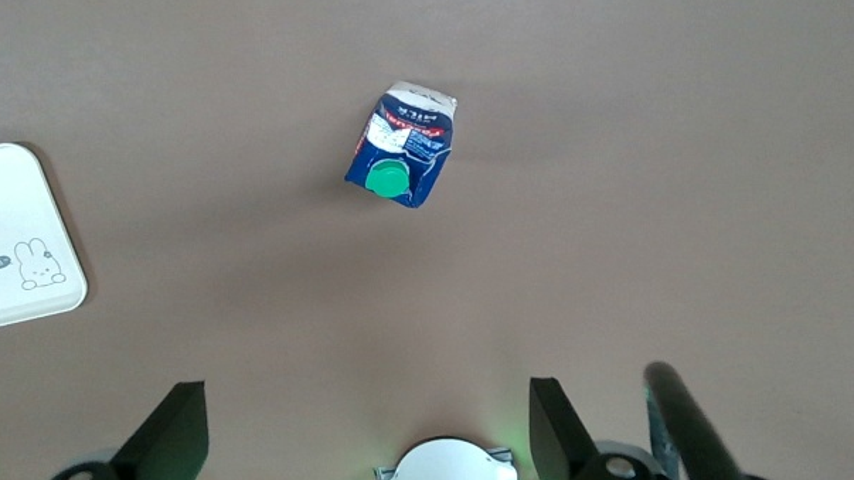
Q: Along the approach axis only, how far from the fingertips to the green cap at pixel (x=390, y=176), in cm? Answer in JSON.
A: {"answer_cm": 29.2}
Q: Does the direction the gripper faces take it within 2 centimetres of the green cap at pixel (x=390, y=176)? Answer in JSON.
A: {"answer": false}
